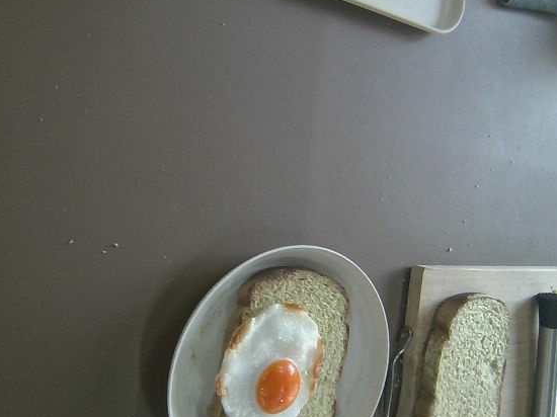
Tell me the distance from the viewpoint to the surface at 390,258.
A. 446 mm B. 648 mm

A

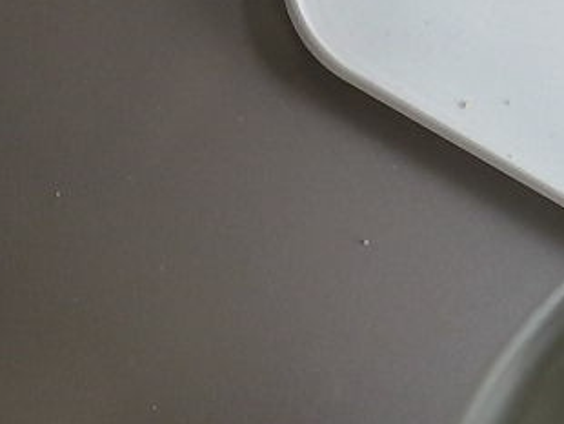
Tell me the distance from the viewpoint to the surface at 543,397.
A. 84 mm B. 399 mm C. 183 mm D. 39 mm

C

